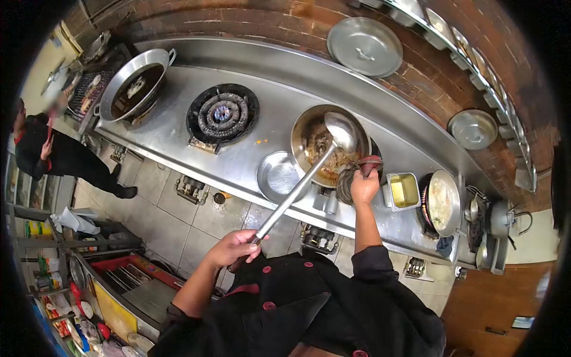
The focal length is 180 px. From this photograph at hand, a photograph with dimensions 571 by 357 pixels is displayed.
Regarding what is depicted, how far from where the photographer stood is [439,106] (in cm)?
57.2

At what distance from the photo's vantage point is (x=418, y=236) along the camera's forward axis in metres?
0.703

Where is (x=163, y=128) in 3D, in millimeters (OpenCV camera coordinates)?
(-584, -282, 693)

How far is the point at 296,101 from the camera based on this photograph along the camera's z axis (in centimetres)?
77.8

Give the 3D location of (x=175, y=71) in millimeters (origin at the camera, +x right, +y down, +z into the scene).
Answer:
(-663, -698, 778)

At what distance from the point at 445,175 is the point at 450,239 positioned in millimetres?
357

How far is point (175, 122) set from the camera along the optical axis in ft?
2.296

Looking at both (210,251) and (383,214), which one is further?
(383,214)

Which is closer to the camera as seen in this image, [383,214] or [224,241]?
[224,241]

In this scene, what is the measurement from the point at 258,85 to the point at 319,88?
0.953 feet

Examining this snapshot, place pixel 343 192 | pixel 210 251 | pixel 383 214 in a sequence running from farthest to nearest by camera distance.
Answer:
1. pixel 383 214
2. pixel 343 192
3. pixel 210 251

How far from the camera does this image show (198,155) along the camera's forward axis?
69.3 cm

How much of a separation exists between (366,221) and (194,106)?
33.09 inches

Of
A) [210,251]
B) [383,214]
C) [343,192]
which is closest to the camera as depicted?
[210,251]

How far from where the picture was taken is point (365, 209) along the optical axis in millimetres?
458

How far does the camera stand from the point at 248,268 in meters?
0.616

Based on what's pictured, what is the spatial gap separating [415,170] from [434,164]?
0.209 metres

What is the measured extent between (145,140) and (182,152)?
24.6cm

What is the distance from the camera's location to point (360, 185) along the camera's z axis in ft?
1.541

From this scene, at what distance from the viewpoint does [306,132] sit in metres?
0.616

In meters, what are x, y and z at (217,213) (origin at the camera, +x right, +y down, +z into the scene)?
(-0.550, 0.210, 1.391)

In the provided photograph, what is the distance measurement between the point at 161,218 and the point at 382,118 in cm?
179.1
